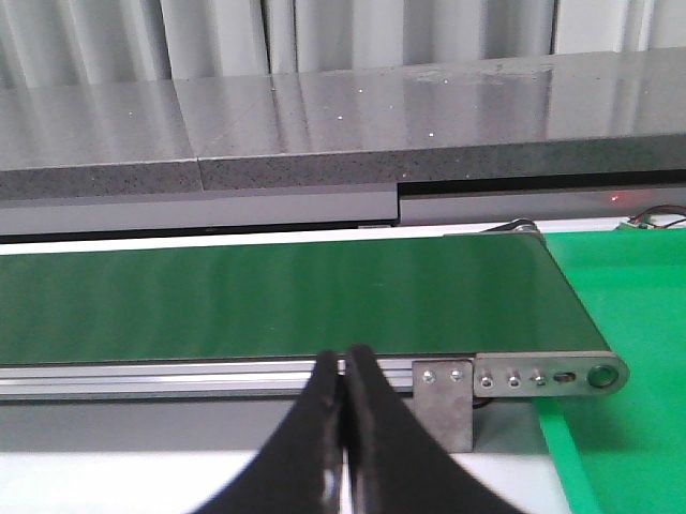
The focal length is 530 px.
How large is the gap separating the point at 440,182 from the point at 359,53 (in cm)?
67.9

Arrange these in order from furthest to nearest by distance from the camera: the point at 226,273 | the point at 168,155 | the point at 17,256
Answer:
the point at 168,155
the point at 17,256
the point at 226,273

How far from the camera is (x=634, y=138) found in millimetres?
548

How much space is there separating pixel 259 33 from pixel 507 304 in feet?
3.28

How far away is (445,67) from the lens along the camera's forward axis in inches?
41.43

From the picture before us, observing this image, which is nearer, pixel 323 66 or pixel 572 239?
pixel 572 239

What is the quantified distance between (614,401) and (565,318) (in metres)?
0.08

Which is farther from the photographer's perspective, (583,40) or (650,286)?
(583,40)

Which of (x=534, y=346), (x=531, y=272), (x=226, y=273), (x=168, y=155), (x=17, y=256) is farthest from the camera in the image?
(x=168, y=155)

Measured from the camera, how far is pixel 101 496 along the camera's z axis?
0.32 m

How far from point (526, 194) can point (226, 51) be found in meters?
0.82

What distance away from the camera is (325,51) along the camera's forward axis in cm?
117.6

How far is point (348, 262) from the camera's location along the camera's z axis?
40.3cm

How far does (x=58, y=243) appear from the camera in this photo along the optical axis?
0.64m

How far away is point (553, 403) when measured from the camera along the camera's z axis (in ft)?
1.01

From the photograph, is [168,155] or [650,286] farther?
[168,155]

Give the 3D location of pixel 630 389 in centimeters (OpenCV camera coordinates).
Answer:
(19.4, 9.6, 35.5)

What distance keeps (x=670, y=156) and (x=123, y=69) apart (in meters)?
1.13

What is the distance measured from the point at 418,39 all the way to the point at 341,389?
1.18 metres

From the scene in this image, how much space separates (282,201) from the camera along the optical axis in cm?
61.9

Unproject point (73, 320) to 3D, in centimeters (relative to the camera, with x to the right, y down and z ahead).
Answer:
(-17.9, 5.1, 35.8)

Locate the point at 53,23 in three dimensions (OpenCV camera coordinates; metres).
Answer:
(-0.653, -0.505, 1.213)

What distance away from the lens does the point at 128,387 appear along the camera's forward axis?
317 millimetres
